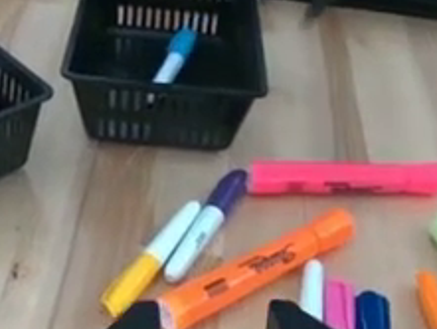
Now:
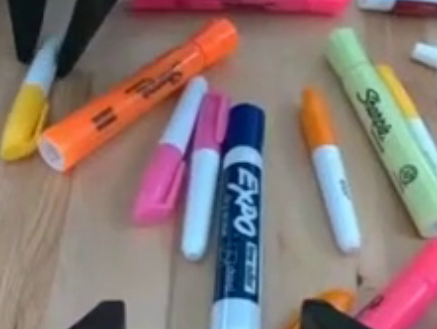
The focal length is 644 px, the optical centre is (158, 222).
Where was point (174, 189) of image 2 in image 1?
out of view
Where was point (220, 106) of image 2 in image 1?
[345, 294]
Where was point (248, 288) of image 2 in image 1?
out of view
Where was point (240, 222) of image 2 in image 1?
out of view
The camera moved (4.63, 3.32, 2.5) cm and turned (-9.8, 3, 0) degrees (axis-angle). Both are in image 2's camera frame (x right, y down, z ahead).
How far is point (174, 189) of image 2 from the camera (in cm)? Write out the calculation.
Match in image 1: out of view, so can't triangulate
Estimated depth ≈ 26.0 cm
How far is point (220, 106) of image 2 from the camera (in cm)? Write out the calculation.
Match in image 1: (345, 294)
Lens distortion: small
Corrected for the turn = (345, 294) rotated by (9.8, -3, 0) degrees = (308, 183)
Shift in x = 308 - 220 = 88 px
Pixels from centre = 308 - 158 = 150 px
Depth = (focal length × move right - pixels from centre × move ahead) / shift = (644 × 4.63 - 150 × 2.5) / 88 = (2981.72 - 375) / 88 = 2606.72 / 88 = 29.6 cm
